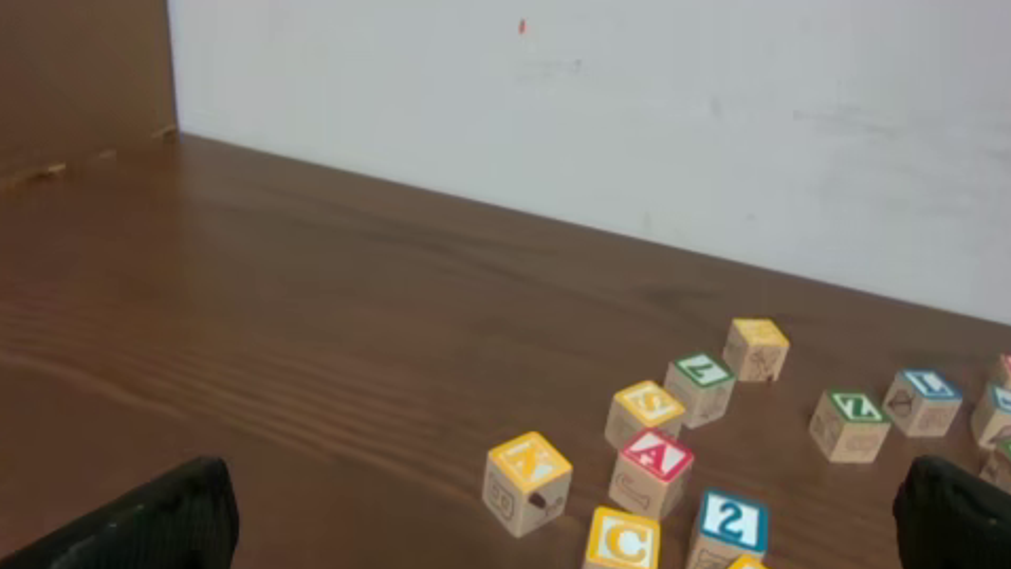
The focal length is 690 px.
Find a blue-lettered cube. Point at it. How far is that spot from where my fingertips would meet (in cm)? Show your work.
Where the fingertips would meet: at (554, 497), depth ~ 9.5 cm
Blue-lettered cube: at (732, 517), depth ~ 31.0 cm
Ahead = object depth - fingertip depth = 31.0 - 9.5 = 21.5 cm
Right of the fingertips ~ 7.9 cm
Down from the fingertips ~ 8.5 cm
Total distance = sqrt(ahead**2 + right**2 + down**2) = sqrt(21.5**2 + 7.9**2 + 8.5**2) = 24.4 cm
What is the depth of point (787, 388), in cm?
46.2
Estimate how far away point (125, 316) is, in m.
0.422
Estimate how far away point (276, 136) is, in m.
0.691
